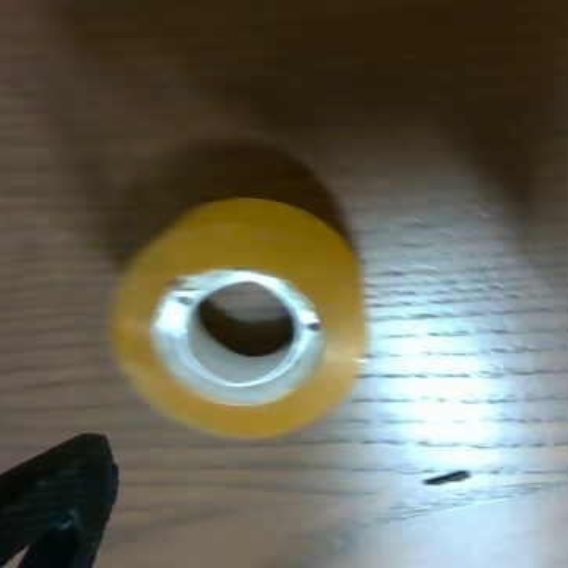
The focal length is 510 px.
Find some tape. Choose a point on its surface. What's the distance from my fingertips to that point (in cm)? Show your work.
Where the fingertips would meet: pixel (350, 466), depth ≈ 9.5 cm
Tape: pixel (245, 242), depth ≈ 10.4 cm
Ahead = object depth - fingertip depth = 10.4 - 9.5 = 0.9 cm
Right of the fingertips ≈ -2.1 cm
Down from the fingertips ≈ -4.3 cm
Distance = √(ahead² + right² + down²) = √(0.9² + (-2.1)² + (-4.3)²) = 4.9 cm
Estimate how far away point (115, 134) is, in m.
0.114
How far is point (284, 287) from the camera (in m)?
0.108
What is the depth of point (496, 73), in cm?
10.8
